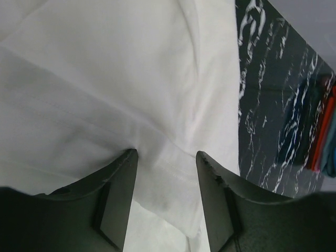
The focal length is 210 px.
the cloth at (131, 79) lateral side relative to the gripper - Left.
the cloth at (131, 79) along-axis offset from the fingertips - 3 centimetres.
